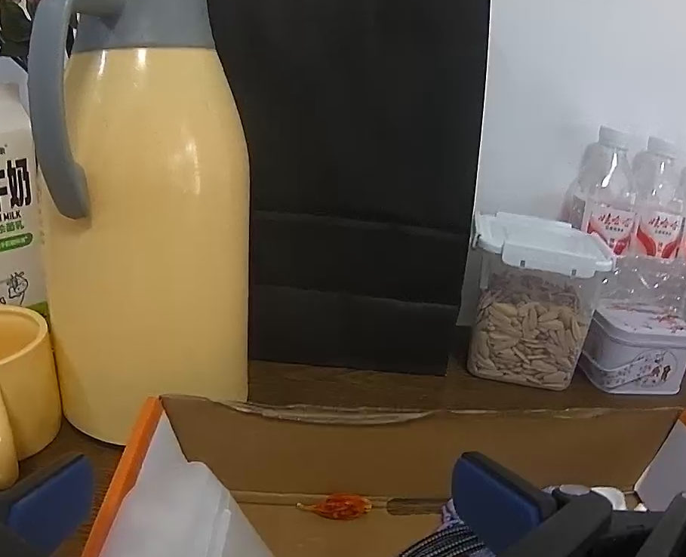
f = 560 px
How far back from the lens is point [471, 267]? Approximately 502 mm.
From this vantage point, how far off is point [363, 152]? Approximately 433 mm.
How far into the scene is point [476, 333], counting from the camera? Approximately 473 mm.
How far is it from point [476, 333] over to point [363, 152]? Approximately 179 mm.
depth check: point [561, 552] vs point [556, 29], which is farther Point [556, 29].
Please report the distance between the lens and point [506, 223]. Approximately 491 mm.
How far is point [579, 232] from me, looking through this camera? Approximately 501 mm.
